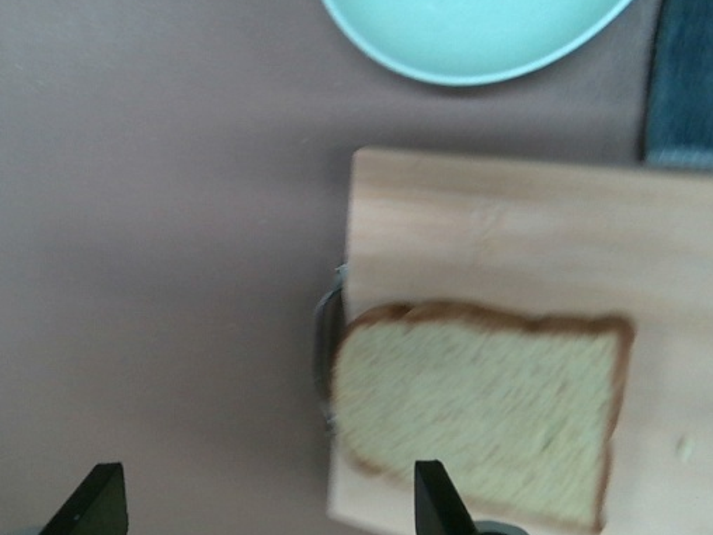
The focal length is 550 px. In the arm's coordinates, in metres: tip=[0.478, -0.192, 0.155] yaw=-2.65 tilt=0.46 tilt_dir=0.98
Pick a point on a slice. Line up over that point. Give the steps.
Slice: pixel (504, 396)
Going straight down, the gripper lands at: (387, 313)
Offset right in the picture ~ 0.062 m
Offset up in the picture ~ -0.035 m
Picture right, in the arm's axes = (cos(yaw), sin(yaw)) = (cos(-2.65), sin(-2.65)) = (-0.882, -0.472)
Picture up, in the arm's axes = (-sin(yaw), cos(yaw)) = (0.472, -0.882)
Move = offset right * picture right + offset up * picture up = 0.062 * (-0.882, -0.472) + (-0.035) * (0.472, -0.882) = (-0.071, 0.002) m
New position = tip + move = (0.478, -0.192) + (-0.071, 0.002) = (0.407, -0.190) m
Length of the move = sqrt((-0.071)**2 + 0.002**2) = 0.071 m
Lined up to begin with (within 0.02 m)? 0.071 >= 0.02, so no
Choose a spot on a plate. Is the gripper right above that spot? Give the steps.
Plate: pixel (448, 10)
Going straight down, the gripper lands at: (387, 313)
Offset right in the picture ~ 0.020 m
Offset up in the picture ~ 0.143 m
Picture right, in the arm's axes = (cos(yaw), sin(yaw)) = (cos(-2.65), sin(-2.65)) = (-0.882, -0.472)
Picture up, in the arm's axes = (-sin(yaw), cos(yaw)) = (0.472, -0.882)
Move = offset right * picture right + offset up * picture up = 0.020 * (-0.882, -0.472) + 0.143 * (0.472, -0.882) = (0.050, -0.136) m
New position = tip + move = (0.478, -0.192) + (0.050, -0.136) = (0.528, -0.328) m
Length of the move = sqrt(0.050**2 + (-0.136)**2) = 0.145 m
Lined up (within 0.02 m)? 0.145 >= 0.02, so no
